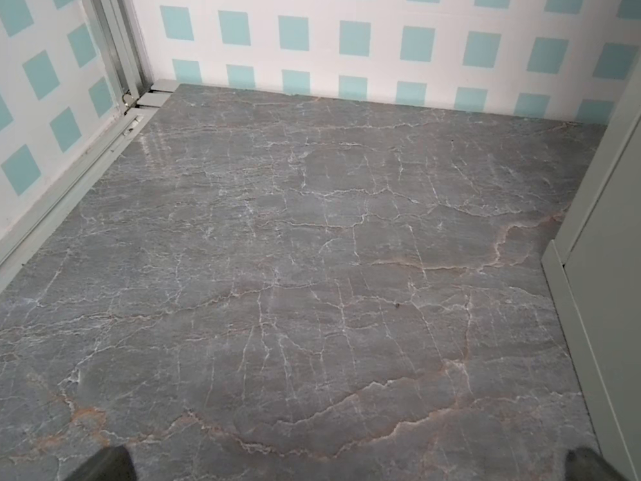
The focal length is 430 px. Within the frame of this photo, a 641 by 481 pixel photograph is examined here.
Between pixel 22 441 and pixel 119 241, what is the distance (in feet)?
0.39

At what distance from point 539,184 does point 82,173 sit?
0.36 metres

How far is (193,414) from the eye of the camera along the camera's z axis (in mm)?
212

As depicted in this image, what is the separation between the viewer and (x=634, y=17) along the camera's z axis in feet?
1.14

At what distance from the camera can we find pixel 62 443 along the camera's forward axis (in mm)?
205

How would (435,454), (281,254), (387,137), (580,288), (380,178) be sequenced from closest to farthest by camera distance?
(435,454)
(580,288)
(281,254)
(380,178)
(387,137)

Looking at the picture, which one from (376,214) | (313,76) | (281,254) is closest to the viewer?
(281,254)

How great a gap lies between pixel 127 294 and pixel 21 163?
19.4cm

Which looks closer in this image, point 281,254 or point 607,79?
point 281,254

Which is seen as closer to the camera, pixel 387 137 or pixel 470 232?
pixel 470 232

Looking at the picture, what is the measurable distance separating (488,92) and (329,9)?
0.17 m

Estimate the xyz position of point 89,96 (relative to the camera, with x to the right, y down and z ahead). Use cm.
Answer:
(-22.4, -13.2, 43.0)

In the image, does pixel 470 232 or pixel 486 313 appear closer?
pixel 486 313

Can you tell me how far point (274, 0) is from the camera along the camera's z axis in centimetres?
40.3

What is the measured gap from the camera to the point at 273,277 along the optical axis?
0.27 meters

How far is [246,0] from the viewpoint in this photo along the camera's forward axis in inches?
16.08

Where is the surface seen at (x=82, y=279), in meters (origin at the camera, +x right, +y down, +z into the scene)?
(-0.143, 0.022, 0.270)

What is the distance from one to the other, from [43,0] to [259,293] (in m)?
0.31

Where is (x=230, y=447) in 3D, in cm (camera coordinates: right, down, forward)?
(-4.0, 8.7, 20.1)

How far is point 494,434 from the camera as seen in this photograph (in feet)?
0.65

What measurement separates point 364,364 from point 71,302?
6.78 inches

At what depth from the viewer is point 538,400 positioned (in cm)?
21.0

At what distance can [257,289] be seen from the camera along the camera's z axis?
0.26m
